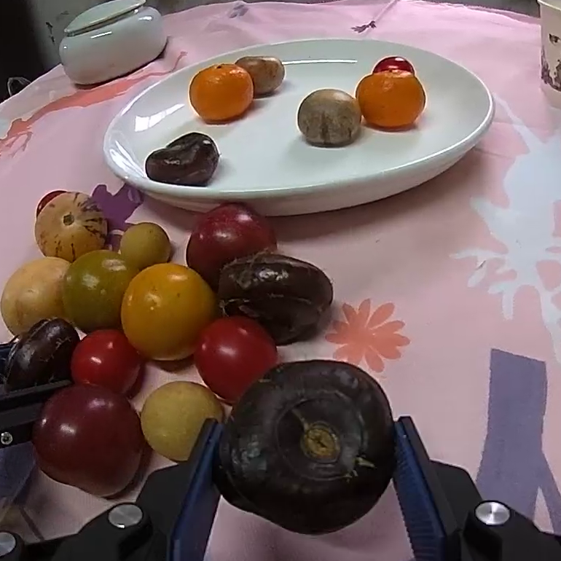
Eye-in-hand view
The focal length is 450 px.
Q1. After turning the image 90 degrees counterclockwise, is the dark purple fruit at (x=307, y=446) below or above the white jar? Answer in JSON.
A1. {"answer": "above"}

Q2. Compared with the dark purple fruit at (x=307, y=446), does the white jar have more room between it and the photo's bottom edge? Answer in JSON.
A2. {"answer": "yes"}

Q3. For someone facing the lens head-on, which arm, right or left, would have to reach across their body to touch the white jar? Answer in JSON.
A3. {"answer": "left"}

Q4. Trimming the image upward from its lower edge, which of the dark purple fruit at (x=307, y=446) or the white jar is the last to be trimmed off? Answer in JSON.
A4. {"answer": "the white jar"}

